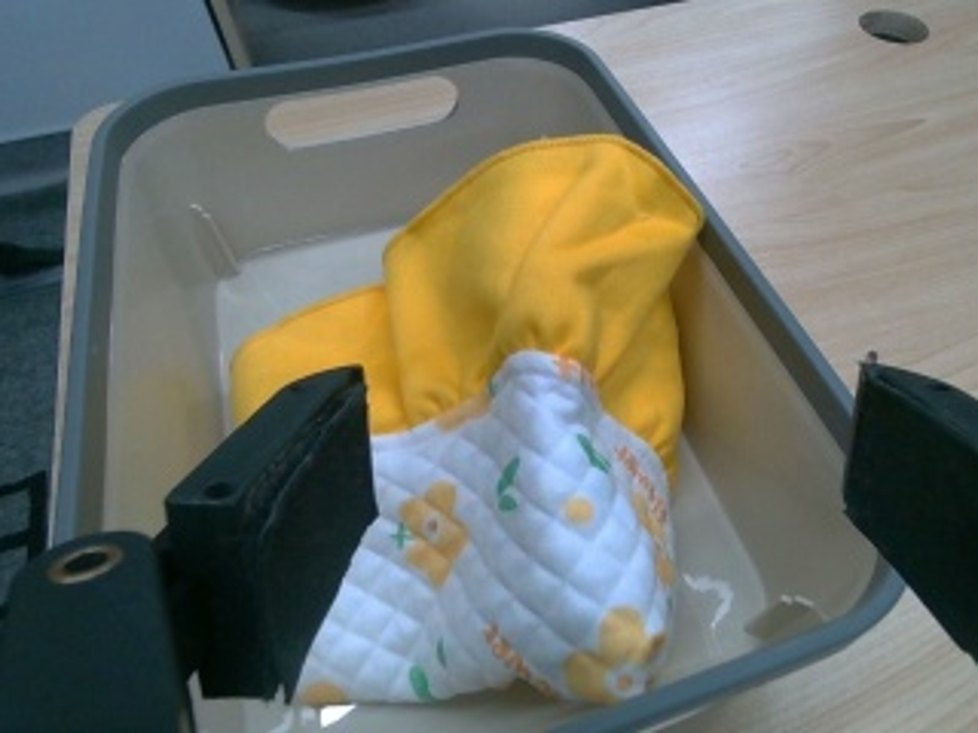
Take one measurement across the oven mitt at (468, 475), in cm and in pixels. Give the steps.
Physical size: about 15.7 cm
Edges: (466, 180), (471, 693)
Size in pixels = sqrt((471 - 466)^2 + (693 - 180)^2) = 513 px
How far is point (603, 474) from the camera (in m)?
0.17
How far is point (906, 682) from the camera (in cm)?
21.6
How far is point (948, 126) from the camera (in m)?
0.40
